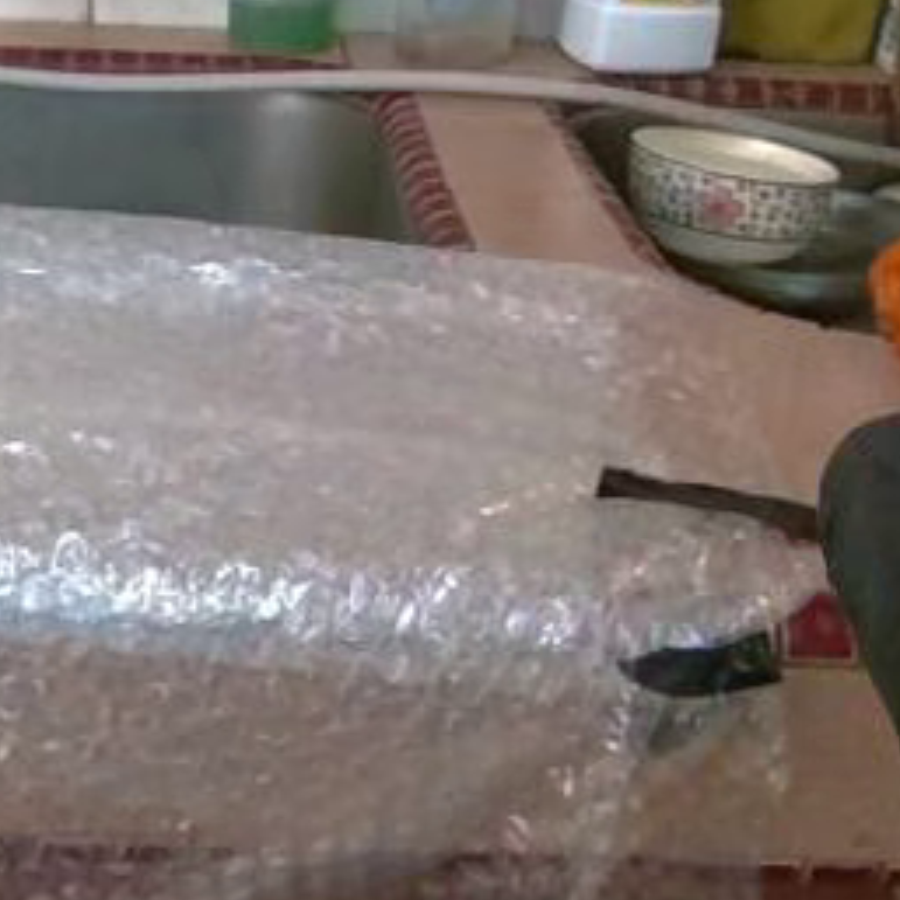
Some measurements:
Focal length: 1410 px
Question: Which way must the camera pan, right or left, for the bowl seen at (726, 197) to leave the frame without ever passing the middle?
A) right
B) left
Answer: B

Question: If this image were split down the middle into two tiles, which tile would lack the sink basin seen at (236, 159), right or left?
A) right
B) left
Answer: A

